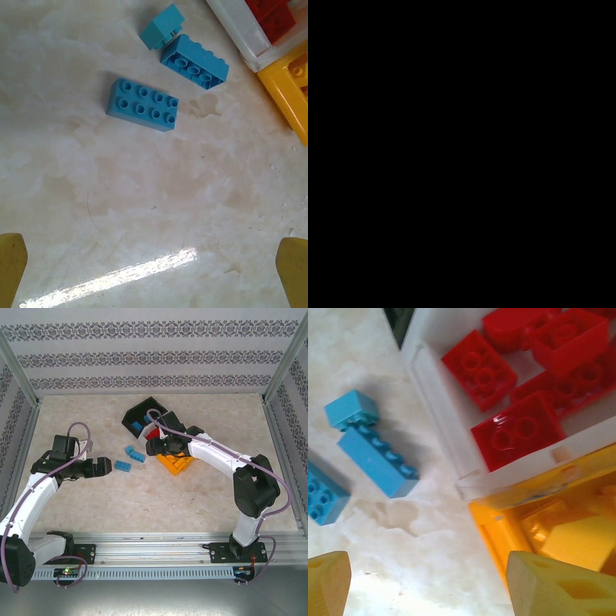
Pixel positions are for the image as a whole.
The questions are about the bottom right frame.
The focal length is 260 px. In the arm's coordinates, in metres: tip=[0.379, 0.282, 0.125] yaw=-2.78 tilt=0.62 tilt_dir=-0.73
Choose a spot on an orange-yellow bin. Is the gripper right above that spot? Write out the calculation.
Orange-yellow bin: pixel (491, 523)
Spot straight below the gripper: (473, 525)
Offset right in the image ~ 0.018 m
Offset up in the image ~ 0.007 m
Image right, in the arm's axes = (cos(yaw), sin(yaw)) = (cos(-2.78), sin(-2.78)) = (-0.935, -0.354)
Image up, in the arm's axes = (-sin(yaw), cos(yaw)) = (0.354, -0.935)
Move = offset right * image right + offset up * image up = 0.018 * (-0.935, -0.354) + 0.007 * (0.354, -0.935) = (-0.014, -0.013) m
Target = tip + move = (0.379, 0.282) + (-0.014, -0.013) = (0.365, 0.269) m
Length of the move = sqrt((-0.014)**2 + (-0.013)**2) = 0.019 m
Lined up (within 0.02 m)? 0.019 < 0.02, so yes
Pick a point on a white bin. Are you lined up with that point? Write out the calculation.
White bin: pixel (437, 419)
Spot straight below the gripper: (473, 525)
Offset right in the image ~ -0.017 m
Offset up in the image ~ 0.076 m
Image right, in the arm's axes = (cos(yaw), sin(yaw)) = (cos(-2.78), sin(-2.78)) = (-0.935, -0.354)
Image up, in the arm's axes = (-sin(yaw), cos(yaw)) = (0.354, -0.935)
Move = offset right * image right + offset up * image up = -0.017 * (-0.935, -0.354) + 0.076 * (0.354, -0.935) = (0.043, -0.065) m
Target = tip + move = (0.379, 0.282) + (0.043, -0.065) = (0.422, 0.217) m
Length of the move = sqrt(0.043**2 + (-0.065)**2) = 0.078 m
Lined up (within 0.02 m)? 0.078 >= 0.02, so no
